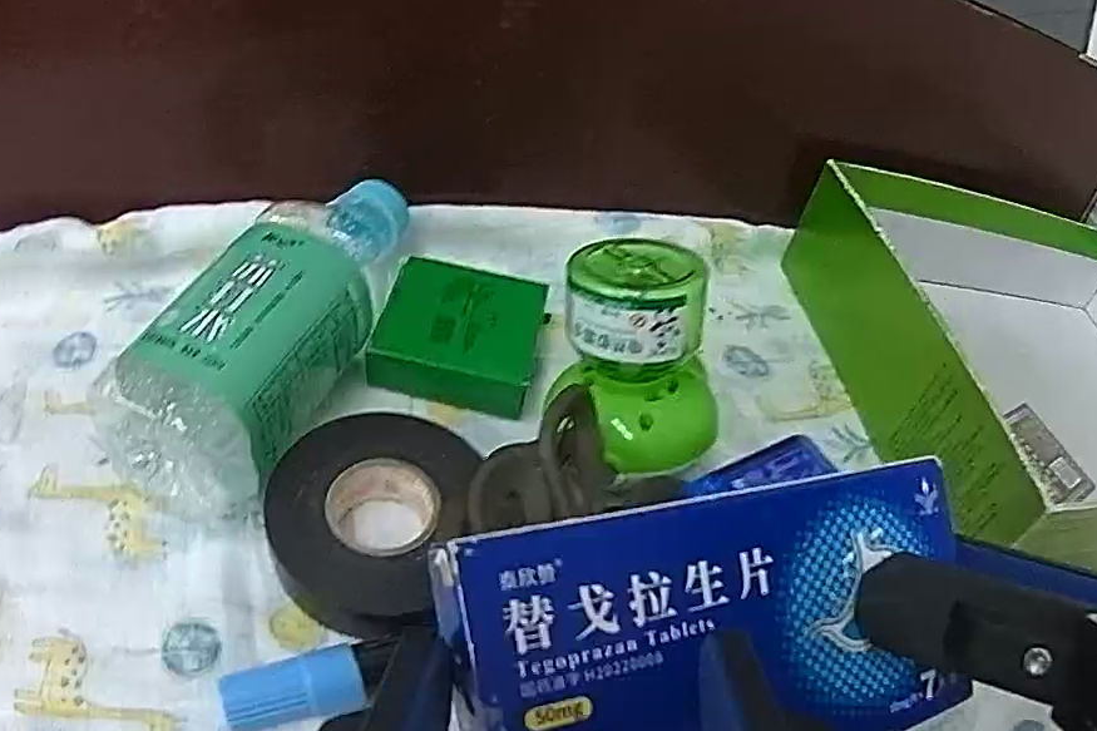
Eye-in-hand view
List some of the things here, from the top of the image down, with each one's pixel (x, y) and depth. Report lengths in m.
1. green plastic bottle: [636, 307], 0.222 m
2. small green box: [445, 332], 0.276 m
3. green plastic bottle: [201, 408], 0.194 m
4. black tape roll: [342, 463], 0.234 m

